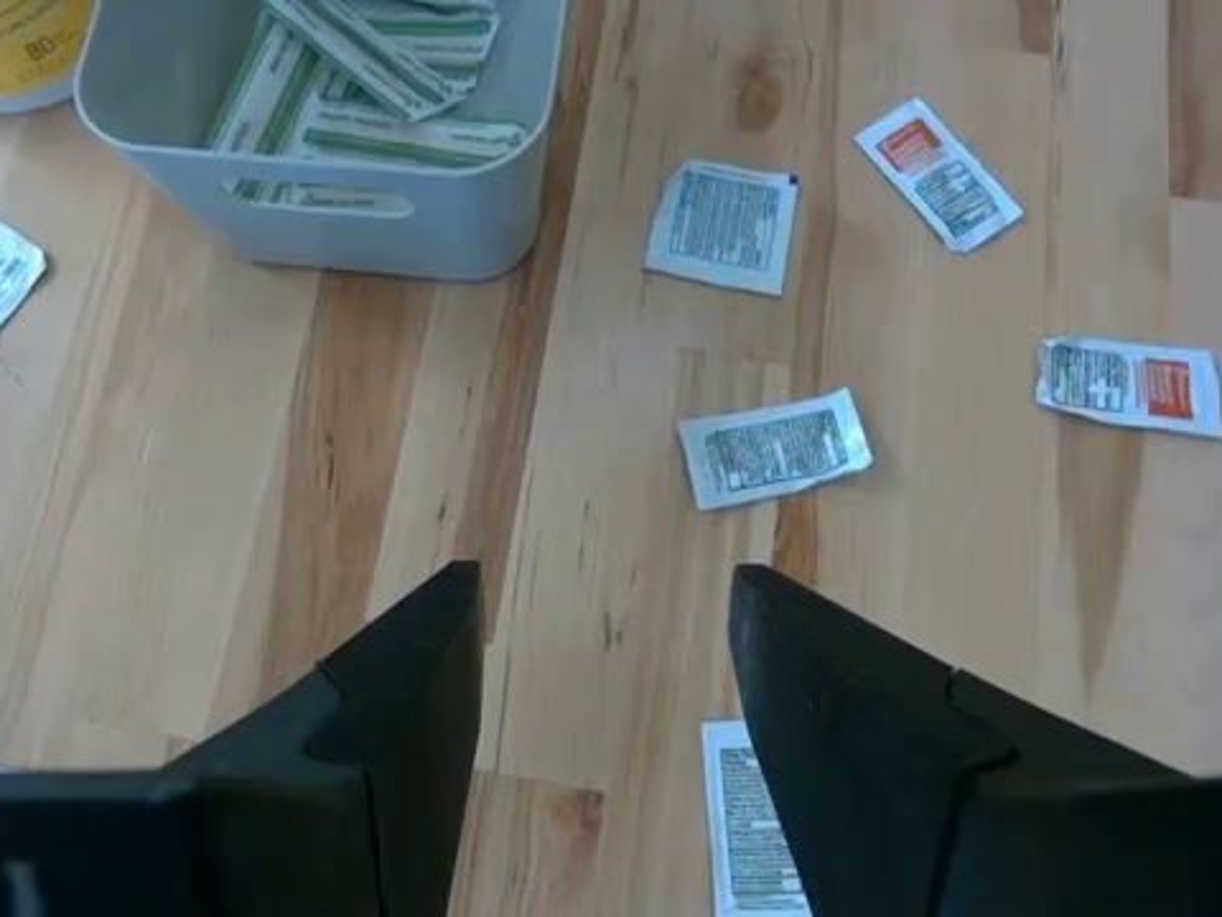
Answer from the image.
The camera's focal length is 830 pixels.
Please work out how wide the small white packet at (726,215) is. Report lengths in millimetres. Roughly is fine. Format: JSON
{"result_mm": 50}
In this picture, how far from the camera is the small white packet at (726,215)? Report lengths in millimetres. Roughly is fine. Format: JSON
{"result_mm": 308}
